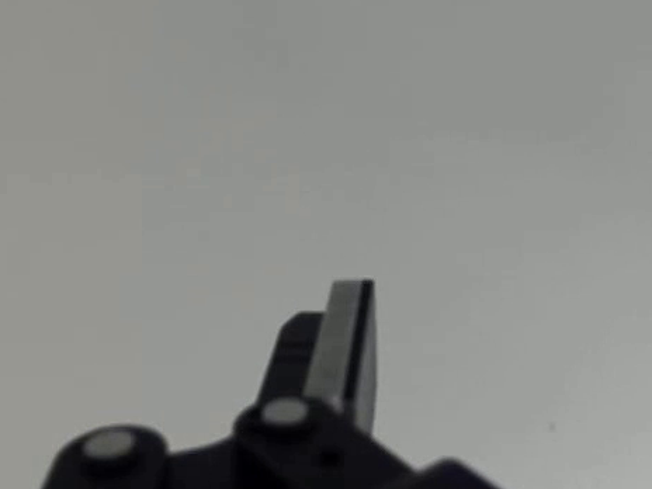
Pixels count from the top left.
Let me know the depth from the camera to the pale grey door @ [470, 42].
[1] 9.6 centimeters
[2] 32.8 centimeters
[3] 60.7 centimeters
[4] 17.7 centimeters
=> [4]
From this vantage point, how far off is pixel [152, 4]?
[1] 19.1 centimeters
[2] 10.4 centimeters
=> [1]
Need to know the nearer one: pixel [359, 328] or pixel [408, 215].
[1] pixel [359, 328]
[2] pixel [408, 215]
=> [1]
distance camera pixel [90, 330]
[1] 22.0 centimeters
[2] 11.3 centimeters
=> [1]
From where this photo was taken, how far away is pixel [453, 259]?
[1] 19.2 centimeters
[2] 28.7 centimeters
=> [1]
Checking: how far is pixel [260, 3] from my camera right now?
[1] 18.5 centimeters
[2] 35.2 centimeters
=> [1]
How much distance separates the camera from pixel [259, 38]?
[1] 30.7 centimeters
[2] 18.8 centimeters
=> [2]
